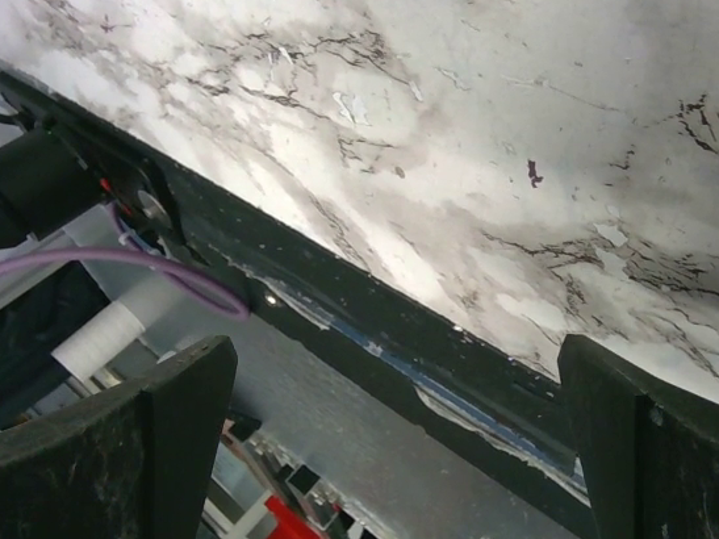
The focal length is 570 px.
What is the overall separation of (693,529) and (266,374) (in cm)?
47.6

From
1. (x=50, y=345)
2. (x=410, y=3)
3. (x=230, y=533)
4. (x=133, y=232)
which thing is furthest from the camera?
(x=230, y=533)

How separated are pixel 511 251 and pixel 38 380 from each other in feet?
2.74

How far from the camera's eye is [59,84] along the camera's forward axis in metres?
0.38

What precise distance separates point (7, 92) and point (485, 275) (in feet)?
1.35

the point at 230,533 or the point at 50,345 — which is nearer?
the point at 50,345

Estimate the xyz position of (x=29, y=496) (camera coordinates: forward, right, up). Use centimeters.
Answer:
(7.4, -4.0, -2.8)

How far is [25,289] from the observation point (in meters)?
0.73

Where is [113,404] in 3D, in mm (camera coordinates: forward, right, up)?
(100, -41, -23)

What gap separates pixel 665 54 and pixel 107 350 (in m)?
0.83

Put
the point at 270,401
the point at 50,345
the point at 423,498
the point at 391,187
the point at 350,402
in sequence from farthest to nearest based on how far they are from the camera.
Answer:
1. the point at 50,345
2. the point at 270,401
3. the point at 423,498
4. the point at 350,402
5. the point at 391,187

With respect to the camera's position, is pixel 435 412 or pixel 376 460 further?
pixel 376 460

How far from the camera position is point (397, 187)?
19.8 cm

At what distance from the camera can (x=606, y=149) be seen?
0.13 meters

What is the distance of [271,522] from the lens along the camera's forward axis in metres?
2.02

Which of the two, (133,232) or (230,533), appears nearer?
(133,232)

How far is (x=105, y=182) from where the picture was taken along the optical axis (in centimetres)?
40.7

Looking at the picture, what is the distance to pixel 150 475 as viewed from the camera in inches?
4.15

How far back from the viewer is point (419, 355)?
0.923 ft

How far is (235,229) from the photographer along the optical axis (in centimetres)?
34.1

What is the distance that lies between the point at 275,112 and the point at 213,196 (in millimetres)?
117

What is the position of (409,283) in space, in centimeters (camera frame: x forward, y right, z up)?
(23.8, 2.1, -0.6)

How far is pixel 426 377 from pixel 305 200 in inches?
4.36
